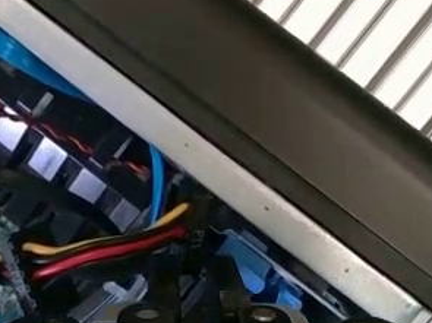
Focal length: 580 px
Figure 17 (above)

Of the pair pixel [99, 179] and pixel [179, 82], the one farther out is pixel [99, 179].
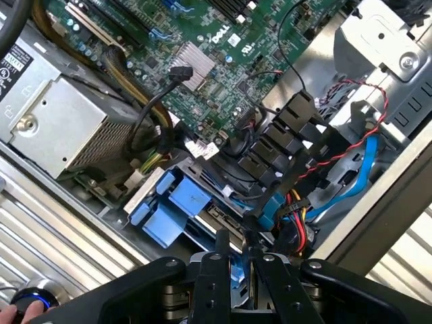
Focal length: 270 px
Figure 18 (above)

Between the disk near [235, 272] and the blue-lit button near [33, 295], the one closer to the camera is the disk.
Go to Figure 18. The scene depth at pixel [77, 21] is thirty-two centimetres.
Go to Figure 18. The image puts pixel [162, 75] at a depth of thirty-four centimetres.
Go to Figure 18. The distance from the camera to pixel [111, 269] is thirty-eight centimetres.
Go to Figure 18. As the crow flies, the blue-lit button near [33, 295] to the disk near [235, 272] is thirty centimetres.
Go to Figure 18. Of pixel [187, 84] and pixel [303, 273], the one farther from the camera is pixel [187, 84].
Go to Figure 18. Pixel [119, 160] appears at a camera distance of thirty centimetres.
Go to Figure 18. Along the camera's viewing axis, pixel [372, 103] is twenty-six centimetres out.
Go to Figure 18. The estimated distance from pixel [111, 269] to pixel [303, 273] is thirty-five centimetres.
